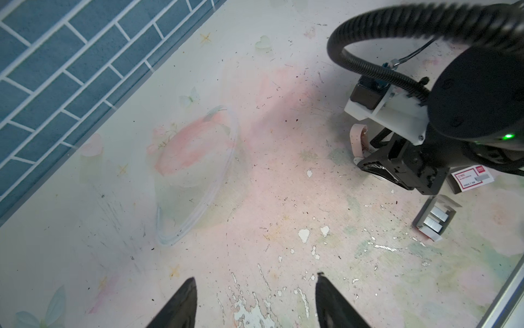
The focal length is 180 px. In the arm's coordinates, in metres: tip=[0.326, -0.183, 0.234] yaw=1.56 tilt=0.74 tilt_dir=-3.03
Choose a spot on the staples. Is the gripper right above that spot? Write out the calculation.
Staples: at (435, 220)
Where the gripper would land: (267, 249)
Error right in the image ≈ 0.267 m
Error up in the image ≈ 0.042 m
Image right, in the arm's axes = (cos(yaw), sin(yaw)) = (cos(1.56), sin(1.56)) = (0.011, 1.000)
Image up, in the arm's axes = (-sin(yaw), cos(yaw)) = (-1.000, 0.011)
Move = error right × image right + error up × image up = 0.267 × (0.011, 1.000) + 0.042 × (-1.000, 0.011) = (-0.039, 0.267) m
New position = tip + move = (0.326, -0.183) + (-0.039, 0.267) = (0.287, 0.084) m
Distance to move = √((-0.039)² + 0.267²) = 0.270 m
Lined up (within 0.02 m)? 0.270 ≥ 0.02, so no
